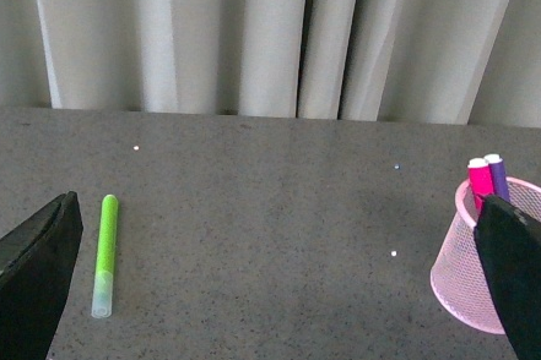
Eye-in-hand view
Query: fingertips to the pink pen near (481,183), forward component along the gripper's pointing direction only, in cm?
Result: ~22.1 cm.
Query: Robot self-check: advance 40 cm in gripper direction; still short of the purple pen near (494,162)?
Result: No.
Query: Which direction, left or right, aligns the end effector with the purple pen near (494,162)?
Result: Right.
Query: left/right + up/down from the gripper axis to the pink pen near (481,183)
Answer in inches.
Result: Right by 7.3 in and down by 6.6 in.
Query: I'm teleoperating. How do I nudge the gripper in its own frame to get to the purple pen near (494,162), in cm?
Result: Right by 19.6 cm, down by 15.1 cm and forward by 22.6 cm.
